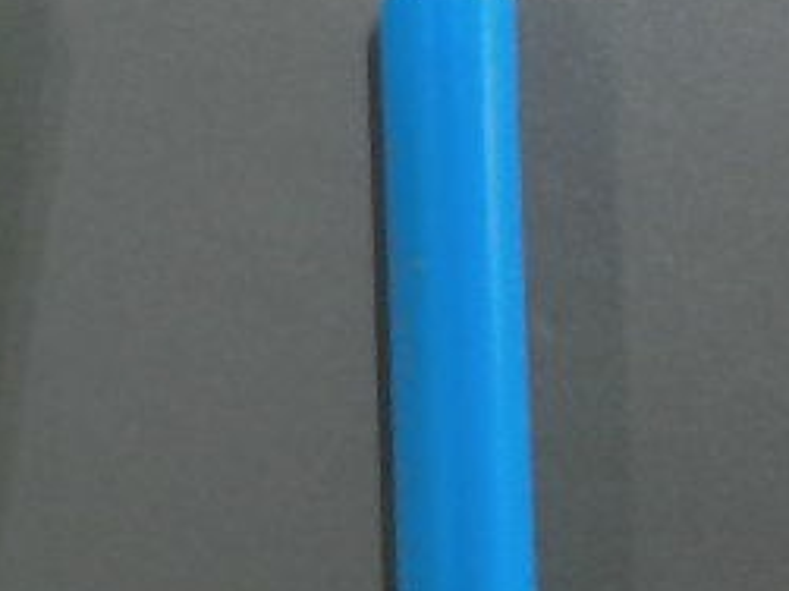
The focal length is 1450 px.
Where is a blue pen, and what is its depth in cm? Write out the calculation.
Pixel: (457, 429)
Edges: (391, 438), (530, 434)
Apparent span = √((530 − 391)² + (438 − 434)²) = 139 px
Actual span ≈ 1.6 cm
Distance = focal length × actual span / apparent span = 1450 × 1.6 / 139 = 16.7 cm
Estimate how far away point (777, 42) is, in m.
0.18
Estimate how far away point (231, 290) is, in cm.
17.7
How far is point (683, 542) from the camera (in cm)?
17.1
